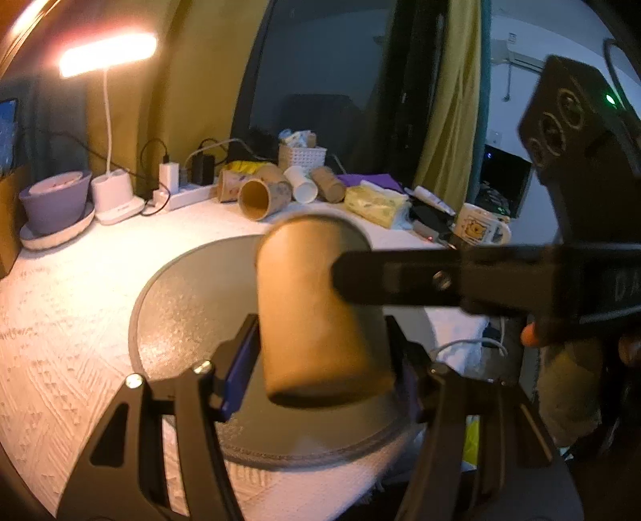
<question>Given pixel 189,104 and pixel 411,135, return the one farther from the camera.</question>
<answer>pixel 411,135</answer>
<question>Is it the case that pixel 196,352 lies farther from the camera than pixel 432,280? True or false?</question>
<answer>True.</answer>
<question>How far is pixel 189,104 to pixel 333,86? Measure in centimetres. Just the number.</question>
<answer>57.7</answer>
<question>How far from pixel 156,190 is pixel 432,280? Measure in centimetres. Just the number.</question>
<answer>52.2</answer>
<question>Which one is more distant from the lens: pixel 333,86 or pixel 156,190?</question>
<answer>pixel 333,86</answer>
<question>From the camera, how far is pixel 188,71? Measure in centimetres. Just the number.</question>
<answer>33.5</answer>
